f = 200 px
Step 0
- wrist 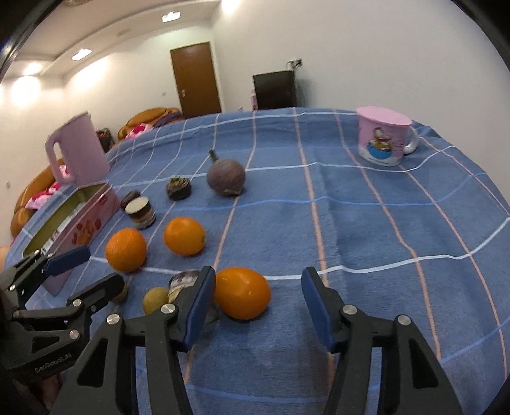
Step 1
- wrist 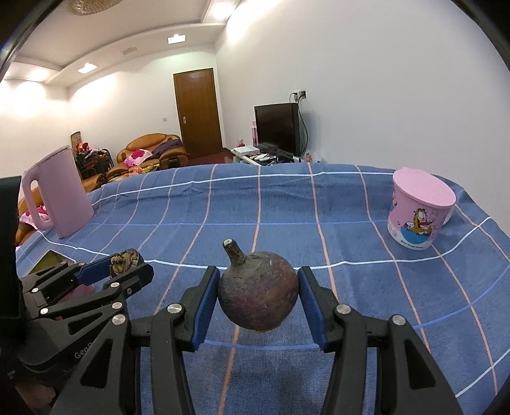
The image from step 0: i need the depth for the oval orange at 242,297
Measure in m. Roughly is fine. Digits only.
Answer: 0.11
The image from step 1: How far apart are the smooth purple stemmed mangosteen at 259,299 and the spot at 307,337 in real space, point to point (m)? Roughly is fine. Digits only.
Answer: 0.08
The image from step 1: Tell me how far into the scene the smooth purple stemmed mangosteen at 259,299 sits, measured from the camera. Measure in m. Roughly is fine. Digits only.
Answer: 0.09
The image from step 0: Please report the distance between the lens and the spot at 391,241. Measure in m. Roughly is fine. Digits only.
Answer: 0.15
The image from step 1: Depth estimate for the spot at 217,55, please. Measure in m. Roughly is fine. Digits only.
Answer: 3.03
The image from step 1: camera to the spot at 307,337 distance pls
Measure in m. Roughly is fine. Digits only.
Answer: 0.14
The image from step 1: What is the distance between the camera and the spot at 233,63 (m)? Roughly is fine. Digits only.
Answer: 2.45
